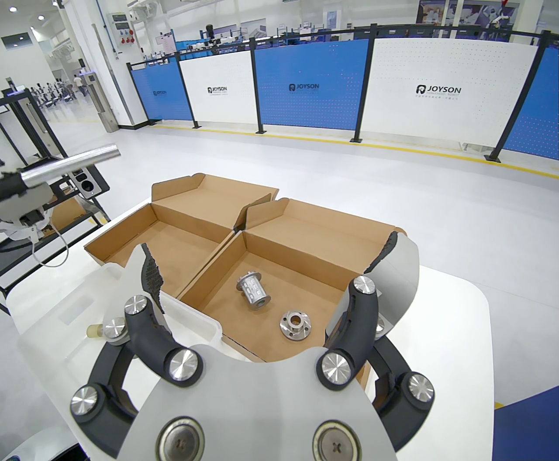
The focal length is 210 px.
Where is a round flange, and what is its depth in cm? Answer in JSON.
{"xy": [295, 322], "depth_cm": 39.6}
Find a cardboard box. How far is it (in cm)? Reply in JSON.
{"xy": [193, 215], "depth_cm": 56.6}
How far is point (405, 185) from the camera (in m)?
1.990
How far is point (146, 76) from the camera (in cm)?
340.9
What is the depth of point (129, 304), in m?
0.077
